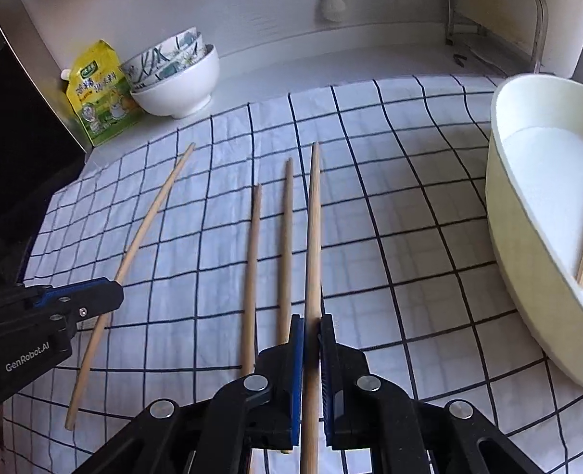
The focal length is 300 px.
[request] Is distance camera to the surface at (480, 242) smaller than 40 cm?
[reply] yes
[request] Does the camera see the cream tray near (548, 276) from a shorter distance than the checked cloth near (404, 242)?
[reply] yes
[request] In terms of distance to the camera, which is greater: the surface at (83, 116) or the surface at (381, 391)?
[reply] the surface at (83, 116)
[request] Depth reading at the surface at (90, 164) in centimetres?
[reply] 42.2 cm
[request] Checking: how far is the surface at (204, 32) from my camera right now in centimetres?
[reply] 37.5 cm
